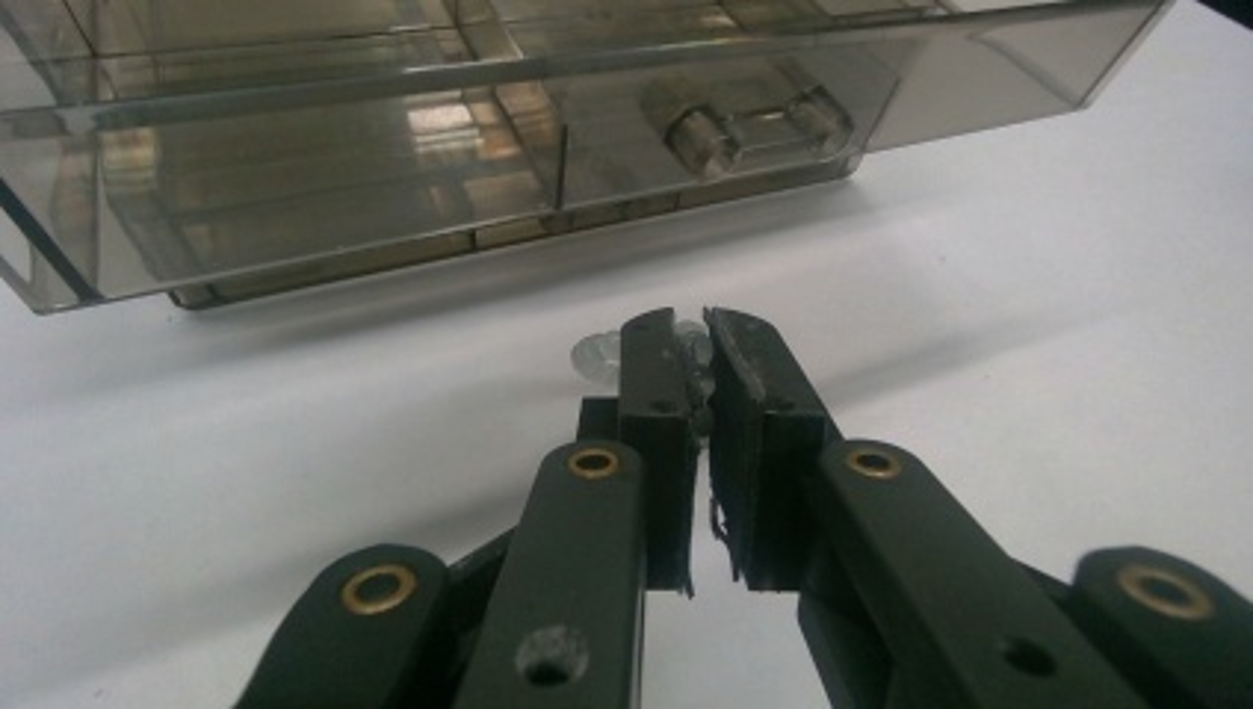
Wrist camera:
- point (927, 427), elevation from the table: 0.0 cm
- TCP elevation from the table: 5.4 cm
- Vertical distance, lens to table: 14.6 cm
